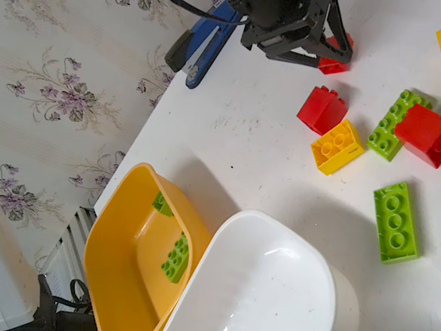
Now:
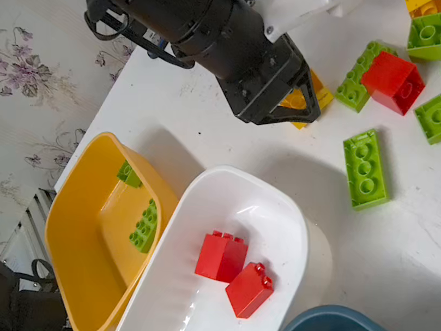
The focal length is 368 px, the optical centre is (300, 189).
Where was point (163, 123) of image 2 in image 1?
[197, 153]
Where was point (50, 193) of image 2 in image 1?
[90, 212]
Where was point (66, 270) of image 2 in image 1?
[101, 292]
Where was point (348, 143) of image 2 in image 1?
[378, 193]
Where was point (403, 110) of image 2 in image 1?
[436, 163]
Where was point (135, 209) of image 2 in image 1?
[168, 239]
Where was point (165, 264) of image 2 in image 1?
[196, 301]
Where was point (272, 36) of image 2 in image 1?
moved
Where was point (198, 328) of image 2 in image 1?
out of view
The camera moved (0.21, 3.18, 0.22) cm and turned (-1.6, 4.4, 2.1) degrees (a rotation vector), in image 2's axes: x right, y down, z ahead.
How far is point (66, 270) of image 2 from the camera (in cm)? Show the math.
Match in image 1: (101, 292)
Lens distortion: small, but non-square pixels can throw off triangulation
Depth by eye ≈ 45.8 cm
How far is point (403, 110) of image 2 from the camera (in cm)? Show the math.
Match in image 1: (436, 163)
Lens distortion: small, but non-square pixels can throw off triangulation
Depth by eye ≈ 32.4 cm
